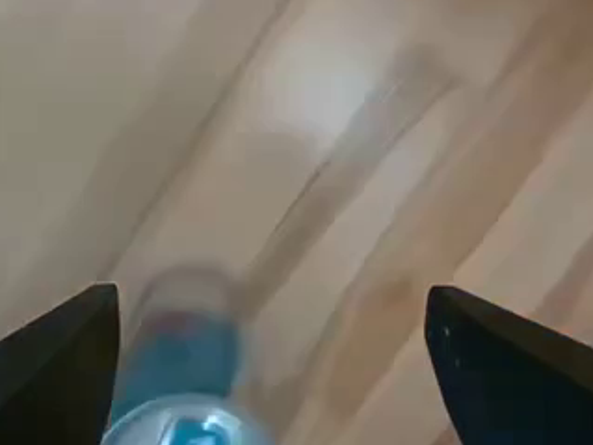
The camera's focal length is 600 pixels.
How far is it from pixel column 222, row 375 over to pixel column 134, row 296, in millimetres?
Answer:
around 58 mm
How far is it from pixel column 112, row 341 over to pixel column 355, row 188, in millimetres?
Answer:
around 202 mm
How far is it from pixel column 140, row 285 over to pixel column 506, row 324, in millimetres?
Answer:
around 215 mm
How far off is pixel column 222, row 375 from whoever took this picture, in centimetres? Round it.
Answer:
around 29 cm
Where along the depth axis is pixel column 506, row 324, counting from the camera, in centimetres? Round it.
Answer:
around 9 cm
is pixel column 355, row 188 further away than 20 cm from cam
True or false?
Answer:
true
